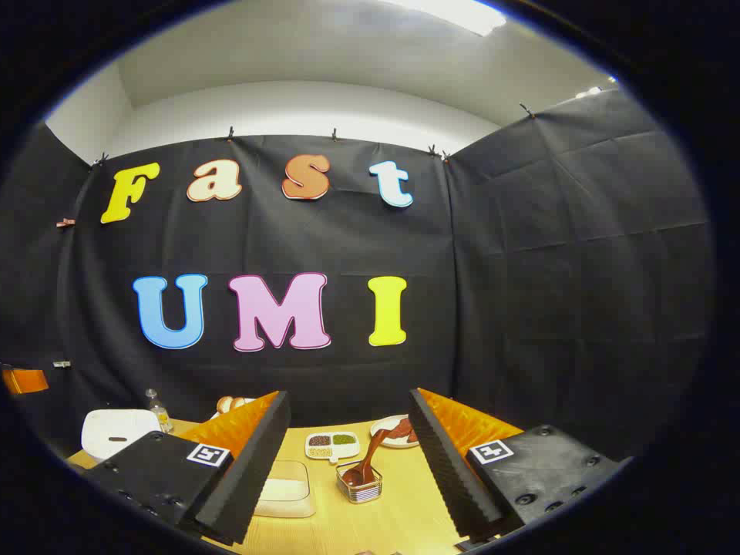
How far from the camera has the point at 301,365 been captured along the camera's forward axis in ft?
2.678

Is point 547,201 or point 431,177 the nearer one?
point 547,201

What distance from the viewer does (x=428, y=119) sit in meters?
1.366

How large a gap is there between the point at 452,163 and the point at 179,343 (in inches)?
63.50

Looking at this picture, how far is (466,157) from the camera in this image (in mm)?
1097

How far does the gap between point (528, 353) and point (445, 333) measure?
40.6 centimetres

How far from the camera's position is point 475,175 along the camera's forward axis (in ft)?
3.467

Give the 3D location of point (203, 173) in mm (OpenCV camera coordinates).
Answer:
(-656, -487, 740)

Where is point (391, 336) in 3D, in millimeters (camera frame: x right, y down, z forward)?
(87, 266, 958)

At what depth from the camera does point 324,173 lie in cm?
97.5

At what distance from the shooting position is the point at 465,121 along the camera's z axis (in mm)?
1563

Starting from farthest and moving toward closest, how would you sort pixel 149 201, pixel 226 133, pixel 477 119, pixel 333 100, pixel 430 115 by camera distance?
1. pixel 477 119
2. pixel 430 115
3. pixel 333 100
4. pixel 226 133
5. pixel 149 201

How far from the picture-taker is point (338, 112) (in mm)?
1058

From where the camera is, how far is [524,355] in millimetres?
762

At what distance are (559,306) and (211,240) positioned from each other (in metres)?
1.281

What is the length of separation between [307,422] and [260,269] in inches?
27.48

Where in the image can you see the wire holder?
(358, 484)

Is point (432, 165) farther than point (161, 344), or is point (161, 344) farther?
point (432, 165)
